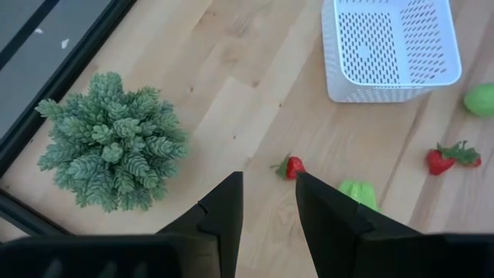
Could the gripper sweep through the whole left half of the photo and hit the spiky plant? yes
Knock the spiky plant into the strawberry located at (290, 167): which way does the strawberry located at (290, 167) go on camera, right or left? right
In the camera image, if the gripper moves a little to the right, is it moving away from or toward the strawberry located at (290, 167)? toward
